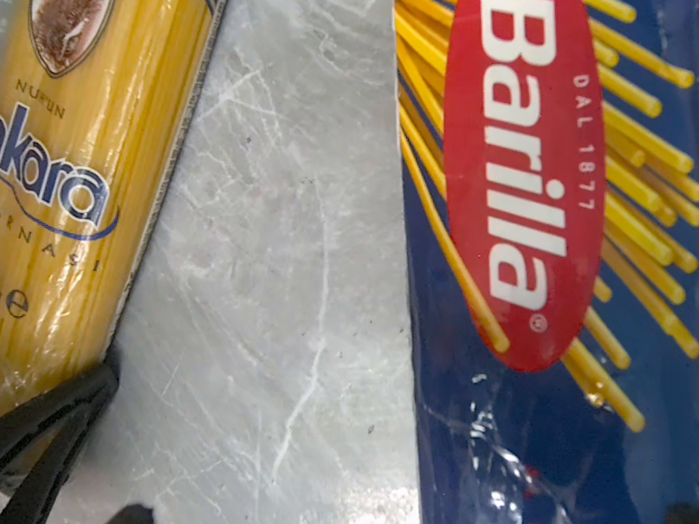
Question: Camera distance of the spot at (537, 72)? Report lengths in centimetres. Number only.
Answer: 11.2

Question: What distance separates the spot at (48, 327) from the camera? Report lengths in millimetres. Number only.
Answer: 221

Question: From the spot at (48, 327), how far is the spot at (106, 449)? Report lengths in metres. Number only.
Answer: 0.057

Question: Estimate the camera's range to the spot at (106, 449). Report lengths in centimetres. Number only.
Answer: 25.1

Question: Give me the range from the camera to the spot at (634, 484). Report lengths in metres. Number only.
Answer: 0.110

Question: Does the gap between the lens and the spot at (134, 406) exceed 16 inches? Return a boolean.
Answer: false

